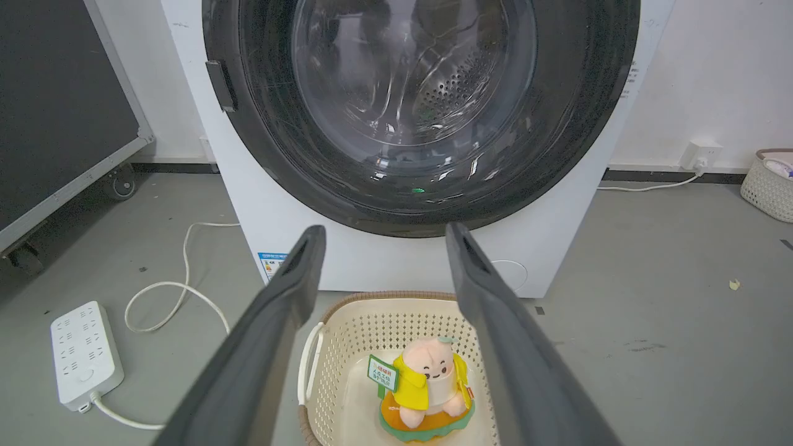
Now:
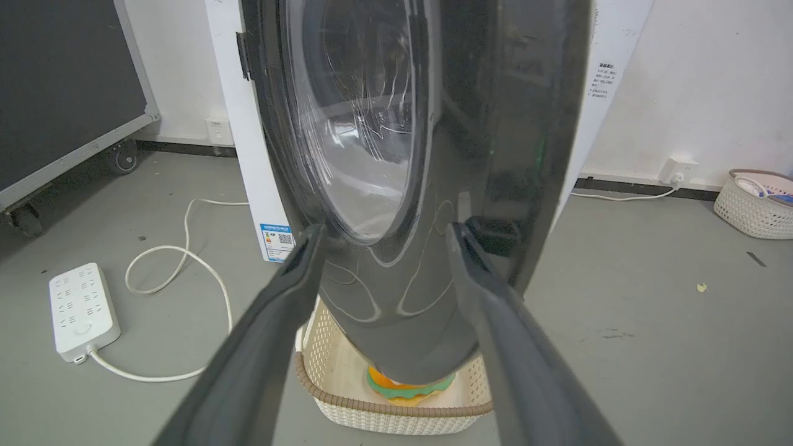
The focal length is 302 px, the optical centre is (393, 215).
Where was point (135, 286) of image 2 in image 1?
[135, 325]
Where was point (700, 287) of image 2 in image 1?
[732, 284]
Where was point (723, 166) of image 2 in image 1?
[749, 147]
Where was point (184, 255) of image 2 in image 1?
[184, 290]
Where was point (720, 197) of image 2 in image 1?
[747, 181]
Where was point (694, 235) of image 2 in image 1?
[721, 225]
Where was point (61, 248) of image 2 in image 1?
[62, 286]
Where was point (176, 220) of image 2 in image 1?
[176, 248]
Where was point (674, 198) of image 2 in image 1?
[697, 184]
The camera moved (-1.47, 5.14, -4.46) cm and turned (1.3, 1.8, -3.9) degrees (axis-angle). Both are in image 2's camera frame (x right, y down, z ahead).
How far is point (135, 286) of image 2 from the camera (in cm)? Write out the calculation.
In image 1: (135, 325)
Lens distortion: small
Corrected for the turn = (135, 325) rotated by (-1.3, -1.8, 3.9) degrees = (108, 317)
Disparity in y = 317 - 286 = 31 px
Pixels from centre = 317 - 215 = 102 px
Depth = (focal length * move down - pixels from centre * move ahead) / disparity = (302 * 5.14 - 102 * (-4.46)) / 31 = (1552.28 - (-454.92)) / 31 = 2007.2 / 31 = 64.7 cm
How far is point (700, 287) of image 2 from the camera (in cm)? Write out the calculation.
In image 1: (732, 284)
Lens distortion: too large to triangulate
Depth: about 74.3 cm
